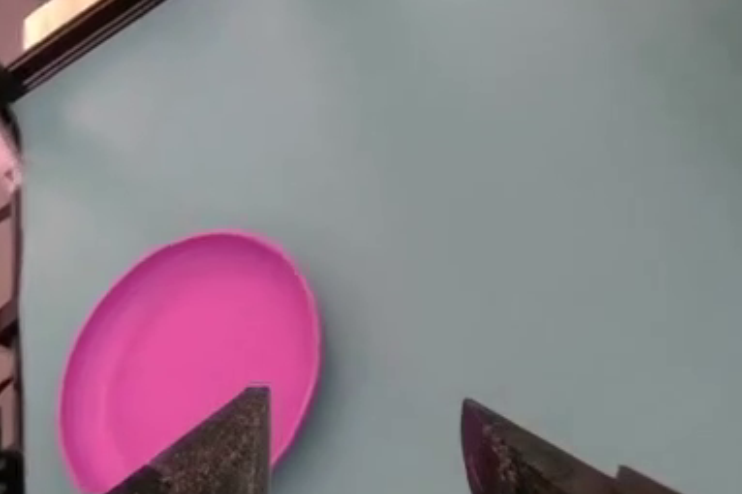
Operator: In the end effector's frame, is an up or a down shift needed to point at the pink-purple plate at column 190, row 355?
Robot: down
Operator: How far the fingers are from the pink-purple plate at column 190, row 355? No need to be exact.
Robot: 13 inches
